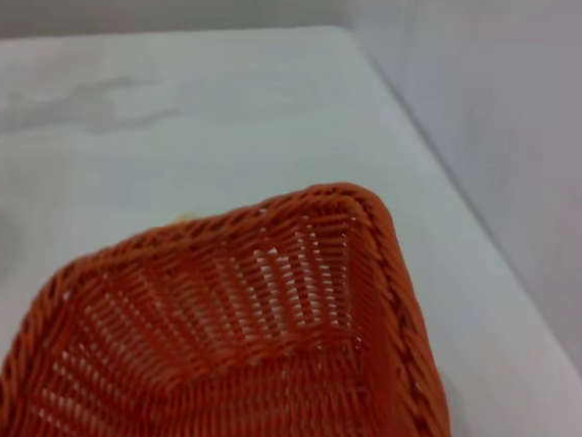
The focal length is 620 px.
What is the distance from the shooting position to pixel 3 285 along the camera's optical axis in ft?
1.385

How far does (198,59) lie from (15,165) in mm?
242

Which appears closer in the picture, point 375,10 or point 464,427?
point 464,427

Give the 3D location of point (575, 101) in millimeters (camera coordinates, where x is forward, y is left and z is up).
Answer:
(364, -165, 68)

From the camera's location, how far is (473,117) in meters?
0.486

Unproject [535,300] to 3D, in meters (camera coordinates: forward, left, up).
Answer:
(0.430, -0.169, -0.057)

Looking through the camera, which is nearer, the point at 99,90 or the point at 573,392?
the point at 573,392

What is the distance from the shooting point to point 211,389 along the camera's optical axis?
36.5 centimetres

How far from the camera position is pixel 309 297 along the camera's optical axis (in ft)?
1.209

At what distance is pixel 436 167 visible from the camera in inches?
21.62

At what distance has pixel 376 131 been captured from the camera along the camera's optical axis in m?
0.590

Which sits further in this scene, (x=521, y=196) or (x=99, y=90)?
(x=99, y=90)

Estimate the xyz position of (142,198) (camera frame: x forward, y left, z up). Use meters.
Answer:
(0.499, 0.120, 0.016)

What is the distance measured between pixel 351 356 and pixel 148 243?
5.49 inches

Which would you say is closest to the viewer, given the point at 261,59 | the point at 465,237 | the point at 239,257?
the point at 239,257

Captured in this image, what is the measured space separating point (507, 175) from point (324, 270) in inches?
6.80

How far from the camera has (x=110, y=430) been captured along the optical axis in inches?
12.97

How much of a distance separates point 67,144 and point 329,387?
333mm

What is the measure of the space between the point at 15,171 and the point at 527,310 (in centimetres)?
41.5

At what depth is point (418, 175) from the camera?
54.1 centimetres

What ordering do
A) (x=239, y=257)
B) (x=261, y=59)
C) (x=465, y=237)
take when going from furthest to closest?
(x=261, y=59) → (x=465, y=237) → (x=239, y=257)

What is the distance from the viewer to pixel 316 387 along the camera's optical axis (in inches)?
14.25

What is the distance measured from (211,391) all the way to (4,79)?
0.435 m
